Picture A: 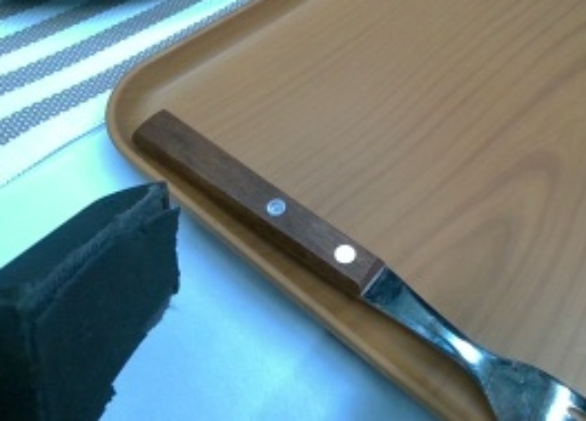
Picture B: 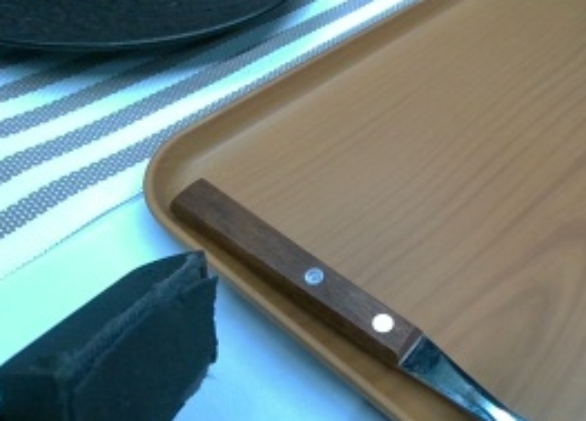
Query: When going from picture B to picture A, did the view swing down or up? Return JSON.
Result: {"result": "down"}
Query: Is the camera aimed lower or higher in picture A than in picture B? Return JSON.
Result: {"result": "lower"}
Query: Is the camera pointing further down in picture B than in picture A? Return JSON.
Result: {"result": "no"}
